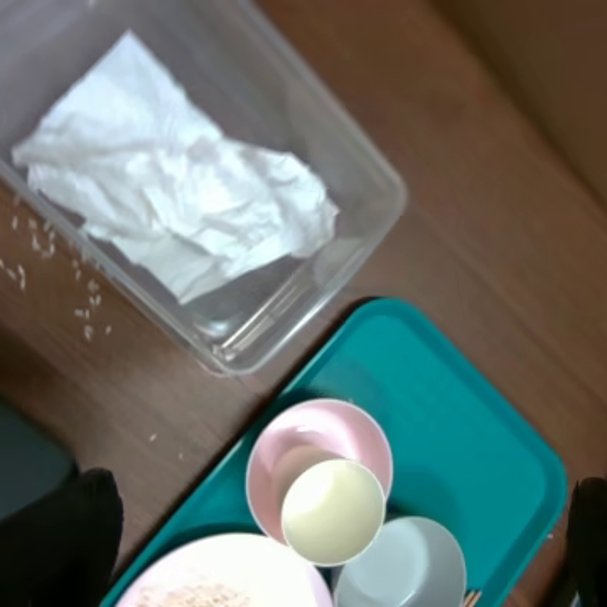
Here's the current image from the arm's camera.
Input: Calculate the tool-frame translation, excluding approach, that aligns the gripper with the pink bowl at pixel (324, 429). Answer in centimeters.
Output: 1.9 centimeters to the left; 21.1 centimeters down
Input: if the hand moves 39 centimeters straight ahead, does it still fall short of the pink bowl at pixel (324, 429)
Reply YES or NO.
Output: NO
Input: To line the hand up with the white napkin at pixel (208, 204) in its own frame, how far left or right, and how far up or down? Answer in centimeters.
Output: 10.2 centimeters to the left; 3.7 centimeters down
